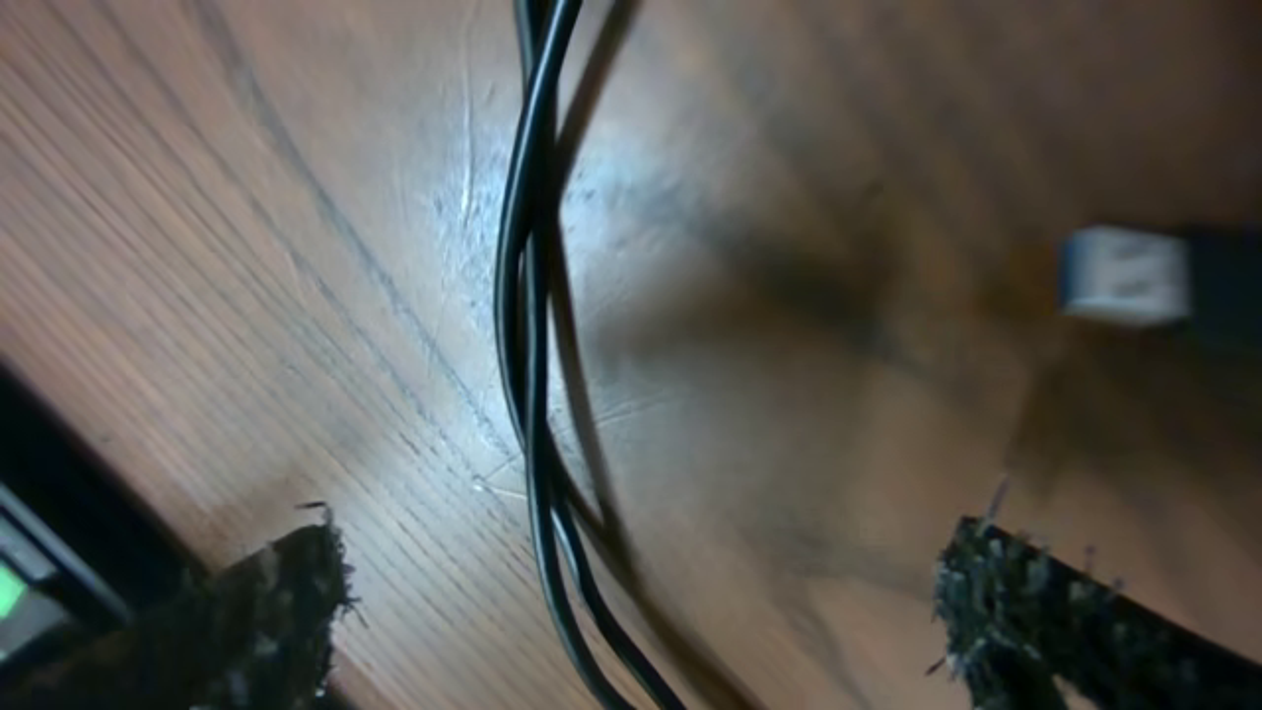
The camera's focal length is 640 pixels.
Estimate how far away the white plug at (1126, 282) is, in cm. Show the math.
Real size ≈ 1.5 cm
Edges: (1119, 324), (1135, 231)
Size in the image = √((1135 - 1119)² + (324 - 231)²) = 94 px
Distance = focal length · real size / size in the image = 640 · 1.5 / 94 = 10.2 cm
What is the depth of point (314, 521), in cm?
17.3
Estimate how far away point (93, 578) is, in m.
0.191
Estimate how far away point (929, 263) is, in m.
0.105
